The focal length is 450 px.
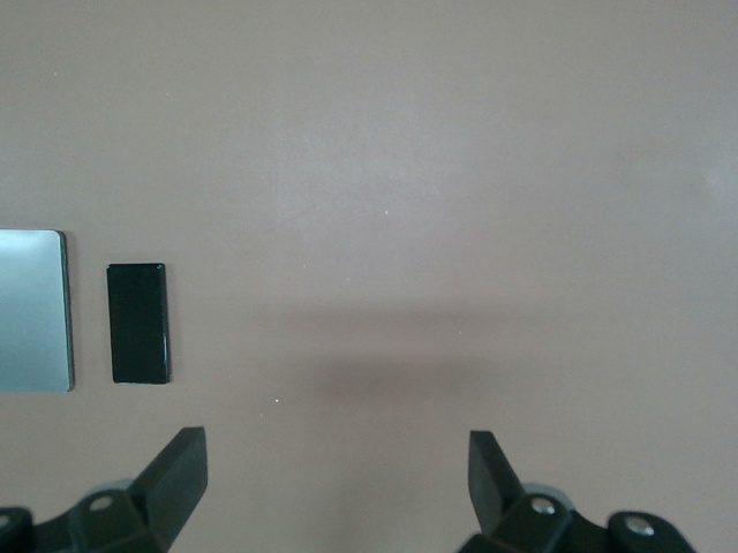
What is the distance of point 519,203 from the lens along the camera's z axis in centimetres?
55.9

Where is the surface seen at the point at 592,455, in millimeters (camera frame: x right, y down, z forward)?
(295, 238, 594)

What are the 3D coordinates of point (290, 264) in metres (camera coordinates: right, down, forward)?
(-0.104, -0.018, 0.568)

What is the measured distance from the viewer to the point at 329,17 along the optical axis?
0.54m

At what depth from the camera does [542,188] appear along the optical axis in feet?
1.83

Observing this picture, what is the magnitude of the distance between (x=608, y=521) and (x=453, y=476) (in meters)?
0.54

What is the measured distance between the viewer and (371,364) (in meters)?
0.58

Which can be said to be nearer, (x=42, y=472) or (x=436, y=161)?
(x=436, y=161)

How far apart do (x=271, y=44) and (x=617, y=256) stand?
506mm

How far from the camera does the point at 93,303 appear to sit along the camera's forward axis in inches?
22.59

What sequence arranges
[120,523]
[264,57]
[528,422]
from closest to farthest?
[120,523] < [264,57] < [528,422]

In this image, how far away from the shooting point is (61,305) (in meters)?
0.56

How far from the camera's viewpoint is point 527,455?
0.59 metres

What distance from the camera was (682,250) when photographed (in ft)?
1.85

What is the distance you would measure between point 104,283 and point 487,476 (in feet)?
1.93

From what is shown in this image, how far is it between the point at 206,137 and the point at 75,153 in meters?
0.17

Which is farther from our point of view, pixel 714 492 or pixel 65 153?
pixel 714 492

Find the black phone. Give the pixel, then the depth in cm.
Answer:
(140, 322), 57.0 cm
